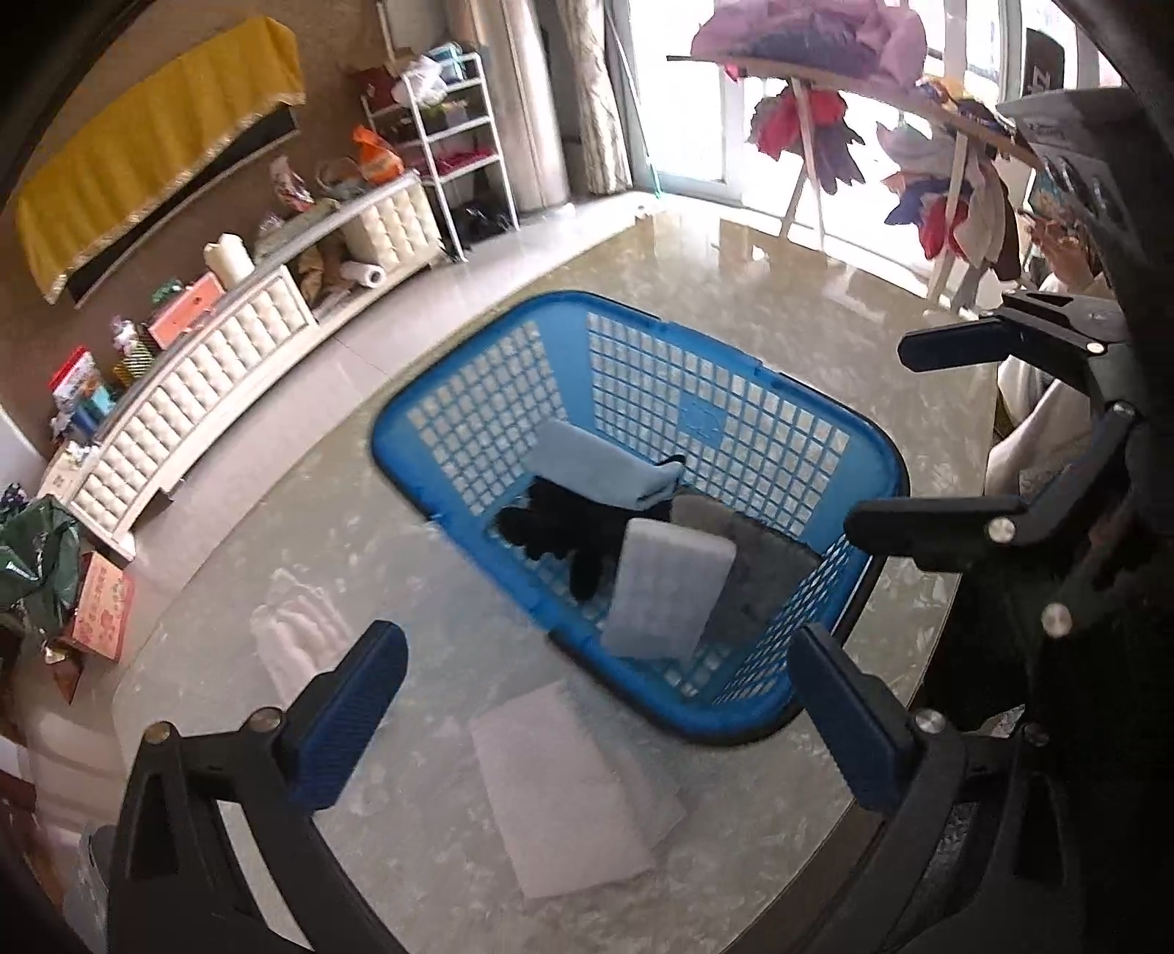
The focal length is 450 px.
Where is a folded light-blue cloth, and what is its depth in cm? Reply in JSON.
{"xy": [595, 467], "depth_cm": 28.8}
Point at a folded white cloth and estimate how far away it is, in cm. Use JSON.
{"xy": [557, 795], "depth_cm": 22.6}
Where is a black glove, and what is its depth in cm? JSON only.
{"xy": [558, 525], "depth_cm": 28.9}
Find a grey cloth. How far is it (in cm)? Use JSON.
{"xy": [767, 573], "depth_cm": 25.1}
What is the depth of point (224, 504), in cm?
97.5
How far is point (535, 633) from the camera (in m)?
0.288
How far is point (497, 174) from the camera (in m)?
1.457
